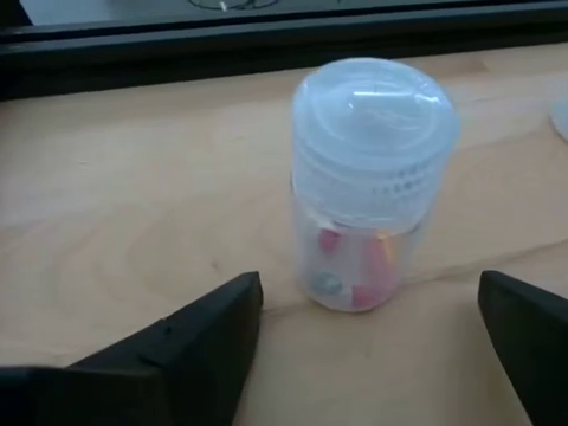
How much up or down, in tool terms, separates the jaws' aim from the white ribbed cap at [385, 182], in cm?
Up: 3.7 cm.

